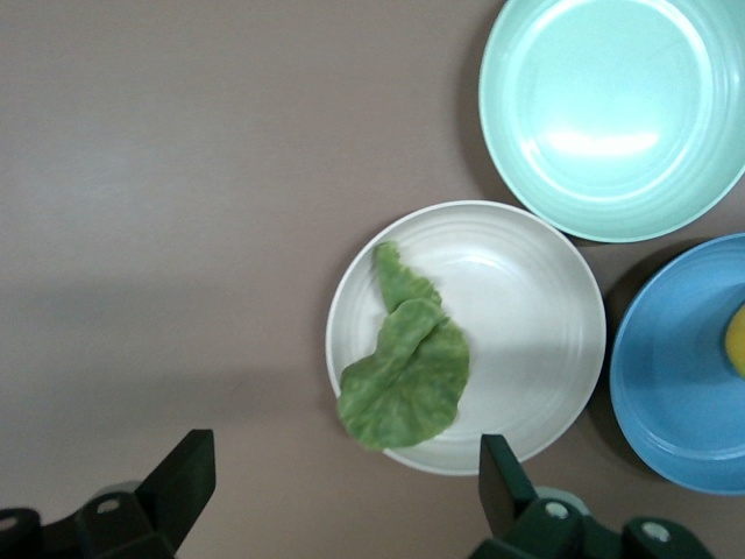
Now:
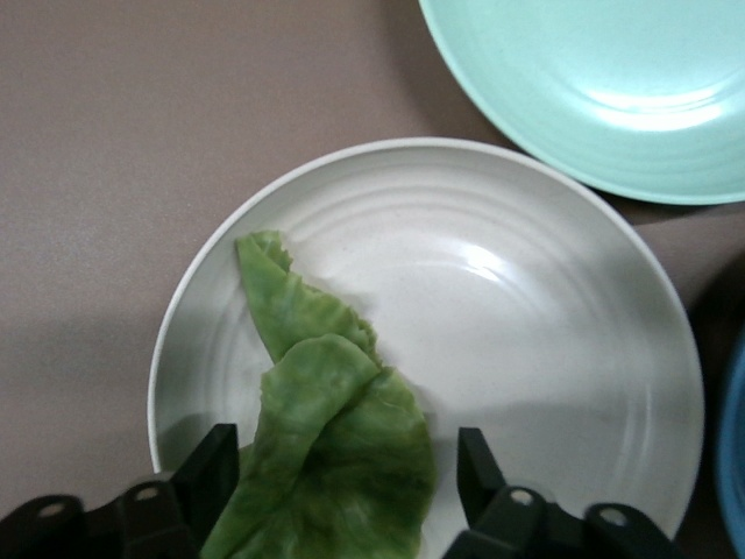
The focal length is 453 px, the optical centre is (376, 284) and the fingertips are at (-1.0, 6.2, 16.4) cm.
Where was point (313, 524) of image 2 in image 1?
[404, 397]
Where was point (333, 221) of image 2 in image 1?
[423, 236]
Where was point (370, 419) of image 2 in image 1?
[439, 343]
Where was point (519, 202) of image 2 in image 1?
[523, 233]
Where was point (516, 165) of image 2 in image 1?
[523, 216]
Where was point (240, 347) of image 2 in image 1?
[367, 302]
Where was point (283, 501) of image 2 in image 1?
[392, 383]
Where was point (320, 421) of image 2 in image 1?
[416, 342]
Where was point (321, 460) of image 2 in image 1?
[411, 364]
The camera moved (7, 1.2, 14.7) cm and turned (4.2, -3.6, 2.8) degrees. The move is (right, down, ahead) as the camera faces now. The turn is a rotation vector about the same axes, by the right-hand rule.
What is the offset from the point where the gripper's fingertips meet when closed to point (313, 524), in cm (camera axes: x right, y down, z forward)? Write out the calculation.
Match in image 1: (404, 397)
Lens distortion: small
Without the rotation = (404, 397) rotated by (-4.2, 3.6, -2.8) degrees = (440, 432)
Disparity in x = 440 - 313 = 127 px
Pixels from centre = 440 - 376 = 64 px
Depth = (focal length · move right - pixels from centre · move ahead) / disparity = (453 · 7 - 64 · 14.7) / 127 = (3171 - 940.8) / 127 = 2230.2 / 127 = 17.6 cm
Right of the camera = (x - centre x) · depth / focal length = (313 - 376) · 17.6 / 453 = -2.4 cm
Down from the camera = (y - centre y) · depth / focal length = (524 - 284) · 17.6 / 453 = 9.3 cm
From the fingertips = (right, down, depth) - fingertips = (-2.4, 9.3, 17.6) - (-1.0, 6.2, 16.4) = (-1.4, 3.1, 1.2) cm
Between the fingers? no
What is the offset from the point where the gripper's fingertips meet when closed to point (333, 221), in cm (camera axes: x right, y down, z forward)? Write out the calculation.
Match in image 1: (423, 236)
Lens distortion: small
Without the rotation = (423, 236) rotated by (-4.2, 3.6, -2.8) degrees = (450, 266)
Disparity in x = 450 - 333 = 117 px
Pixels from centre = 450 - 376 = 74 px
Depth = (focal length · move right - pixels from centre · move ahead) / disparity = (453 · 7 - 74 · 14.7) / 117 = (3171 - 1087.8) / 117 = 2083.2 / 117 = 17.8 cm
Right of the camera = (x - centre x) · depth / focal length = (333 - 376) · 17.8 / 453 = -1.7 cm
Down from the camera = (y - centre y) · depth / focal length = (221 - 284) · 17.8 / 453 = -2.5 cm
From the fingertips = (right, down, depth) - fingertips = (-1.7, -2.5, 17.8) - (-1.0, 6.2, 16.4) = (-0.7, -8.7, 1.4) cm
Between the fingers? no
